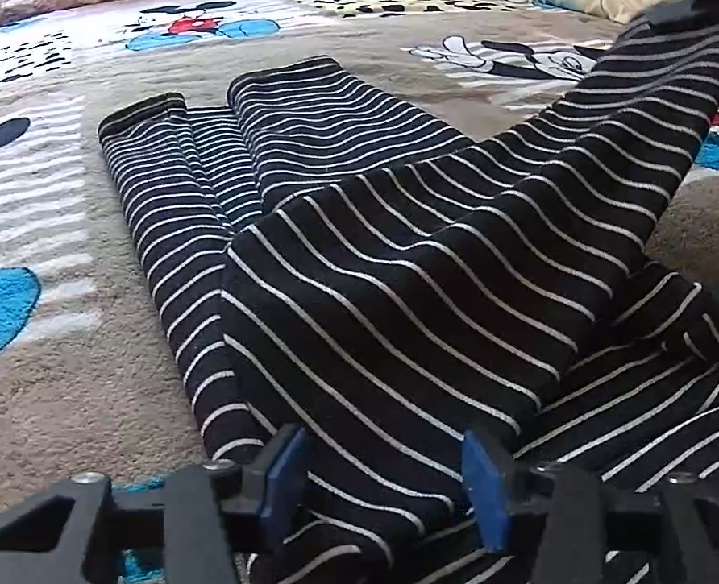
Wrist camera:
[request] How far is pixel 147,351 to pixel 54,540, in mm? Answer in JSON.
[reply] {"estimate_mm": 137}
[request] Depth to pixel 371,360, please. Answer in mm. Answer in JSON.
[reply] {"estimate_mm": 174}
[request] Give the depth of pixel 666,437 relative to the camera. Answer in mm. Answer in JSON.
[reply] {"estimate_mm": 169}
[request] how far between pixel 160,221 and pixel 666,437
Answer in mm. Answer in JSON.
[reply] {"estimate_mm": 218}
